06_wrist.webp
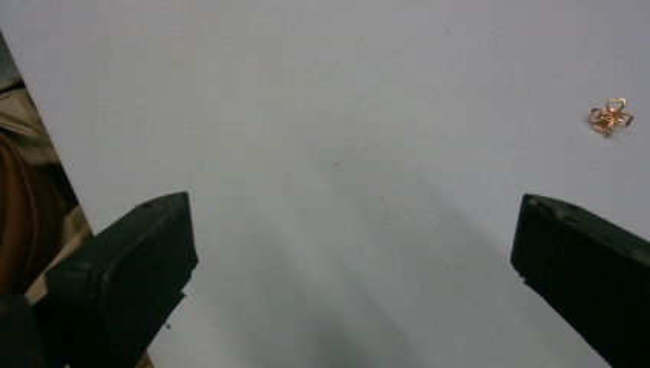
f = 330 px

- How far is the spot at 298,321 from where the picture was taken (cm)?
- Around 14.0 centimeters.
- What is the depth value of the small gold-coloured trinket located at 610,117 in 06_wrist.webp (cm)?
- Around 18.7 centimeters.
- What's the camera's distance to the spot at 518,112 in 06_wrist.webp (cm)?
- Around 19.7 centimeters.
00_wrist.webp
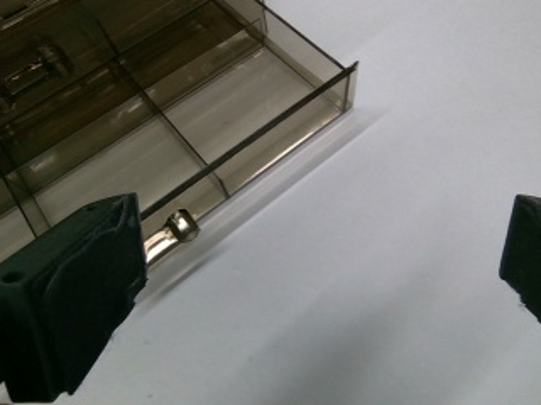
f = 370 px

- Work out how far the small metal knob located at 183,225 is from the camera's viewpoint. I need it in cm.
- Around 14.9 centimeters.
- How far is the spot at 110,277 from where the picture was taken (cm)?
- Around 7.7 centimeters.
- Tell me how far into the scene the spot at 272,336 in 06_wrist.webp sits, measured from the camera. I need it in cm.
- Around 13.7 centimeters.
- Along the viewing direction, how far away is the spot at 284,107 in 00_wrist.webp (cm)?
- Around 19.2 centimeters.
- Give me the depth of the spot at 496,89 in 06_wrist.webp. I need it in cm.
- Around 20.6 centimeters.
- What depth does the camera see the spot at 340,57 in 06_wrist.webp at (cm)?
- Around 22.4 centimeters.
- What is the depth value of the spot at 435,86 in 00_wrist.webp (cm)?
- Around 18.5 centimeters.
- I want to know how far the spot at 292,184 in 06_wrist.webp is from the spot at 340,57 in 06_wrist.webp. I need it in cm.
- Around 10.3 centimeters.
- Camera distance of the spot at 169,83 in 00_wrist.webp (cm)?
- Around 20.9 centimeters.
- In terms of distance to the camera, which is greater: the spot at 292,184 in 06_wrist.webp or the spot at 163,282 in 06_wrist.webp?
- The spot at 292,184 in 06_wrist.webp.
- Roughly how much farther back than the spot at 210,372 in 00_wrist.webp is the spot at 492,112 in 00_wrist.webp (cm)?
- Around 3.2 centimeters.
